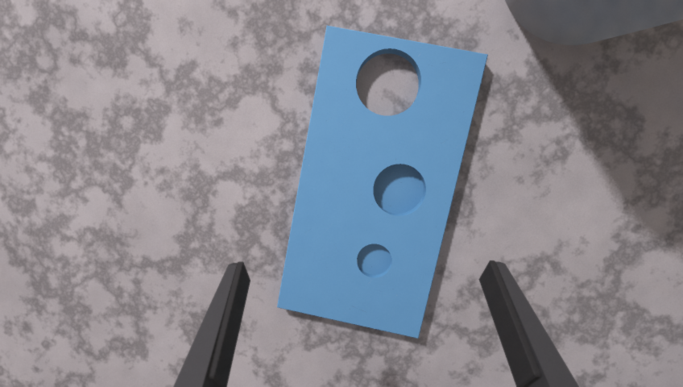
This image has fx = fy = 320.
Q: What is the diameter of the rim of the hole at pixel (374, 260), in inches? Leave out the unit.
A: 0.9
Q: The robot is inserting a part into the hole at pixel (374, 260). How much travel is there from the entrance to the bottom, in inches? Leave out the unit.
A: 0.2
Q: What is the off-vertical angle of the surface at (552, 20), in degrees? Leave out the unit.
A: 9
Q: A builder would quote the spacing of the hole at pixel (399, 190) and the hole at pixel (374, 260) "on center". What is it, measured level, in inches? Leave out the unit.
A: 1.9
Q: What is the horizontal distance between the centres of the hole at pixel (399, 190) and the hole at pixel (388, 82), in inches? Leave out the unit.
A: 2.6
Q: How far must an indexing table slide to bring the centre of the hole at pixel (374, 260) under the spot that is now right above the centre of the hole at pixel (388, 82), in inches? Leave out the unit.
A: 4.5
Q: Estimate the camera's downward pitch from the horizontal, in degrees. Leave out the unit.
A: 82
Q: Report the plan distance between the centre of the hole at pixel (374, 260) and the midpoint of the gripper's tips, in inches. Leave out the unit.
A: 0.9
